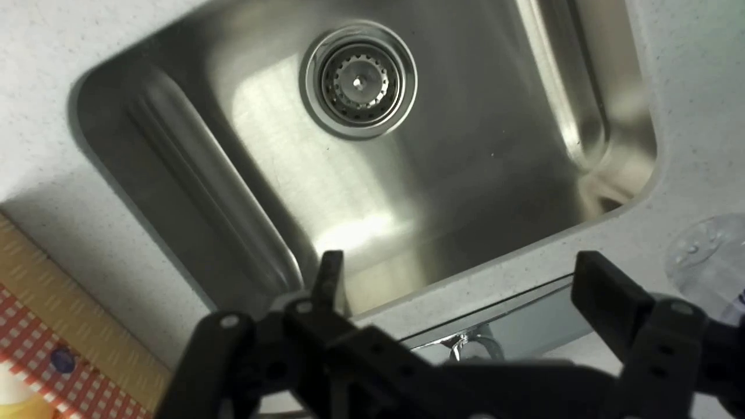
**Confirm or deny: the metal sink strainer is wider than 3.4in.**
yep

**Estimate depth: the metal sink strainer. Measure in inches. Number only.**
17.8

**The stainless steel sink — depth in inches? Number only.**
18.4

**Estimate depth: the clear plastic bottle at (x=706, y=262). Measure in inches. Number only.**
13.0

